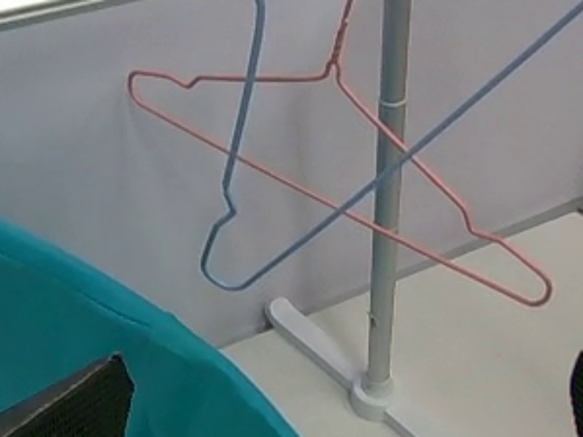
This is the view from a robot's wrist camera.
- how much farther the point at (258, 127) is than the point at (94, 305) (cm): 39.3
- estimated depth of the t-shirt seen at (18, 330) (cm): 43.9
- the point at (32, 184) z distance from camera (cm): 70.4
